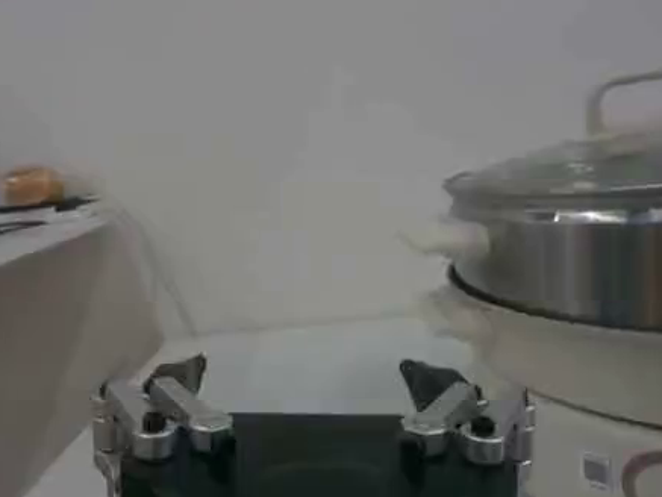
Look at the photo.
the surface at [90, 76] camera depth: 28.4 in
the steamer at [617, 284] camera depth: 10.8 in
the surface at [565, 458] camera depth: 12.8 in
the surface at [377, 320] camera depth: 28.9 in
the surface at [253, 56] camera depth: 27.6 in
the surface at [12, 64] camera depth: 28.6 in
